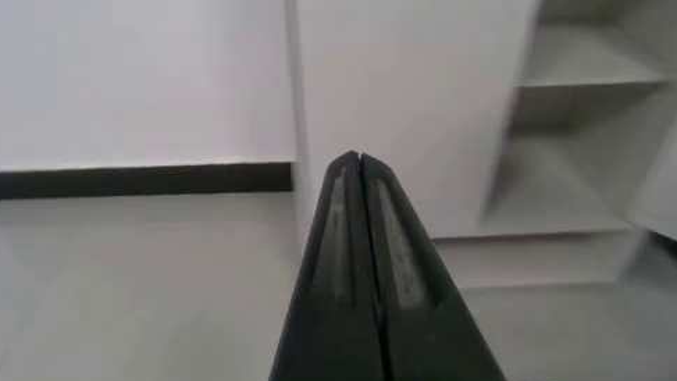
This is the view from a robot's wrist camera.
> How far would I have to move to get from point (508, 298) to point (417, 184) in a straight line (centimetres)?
Roughly 25.0 centimetres.
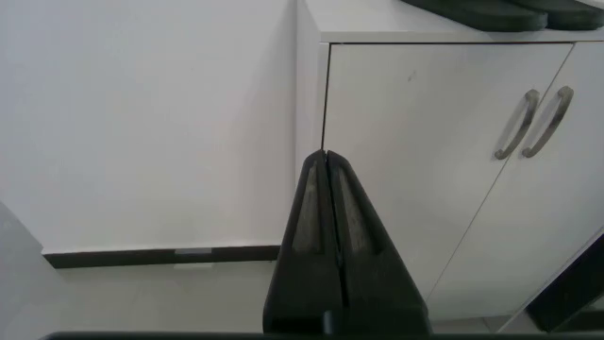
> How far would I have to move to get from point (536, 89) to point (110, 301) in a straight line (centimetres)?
Roughly 71.5 centimetres.
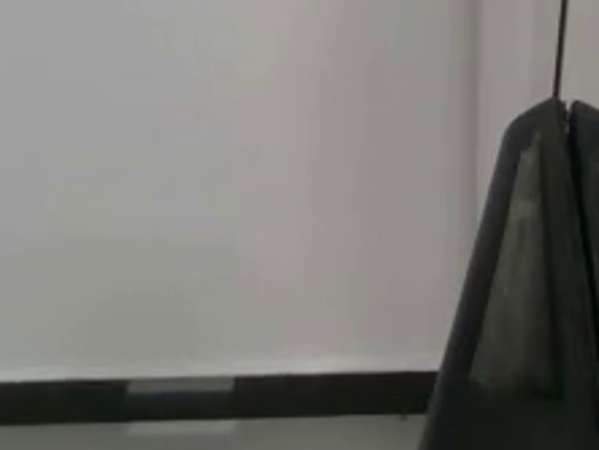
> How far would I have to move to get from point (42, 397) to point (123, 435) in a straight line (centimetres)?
Roughly 7.4 centimetres.
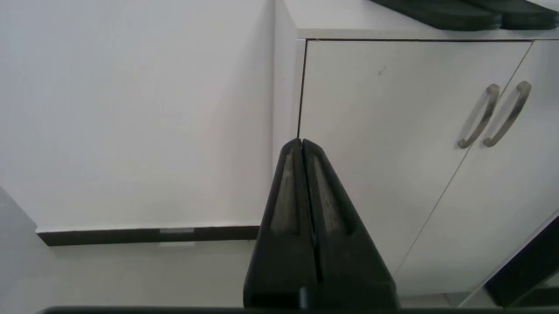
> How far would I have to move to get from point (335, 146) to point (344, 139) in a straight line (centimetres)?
Roughly 1.2 centimetres.
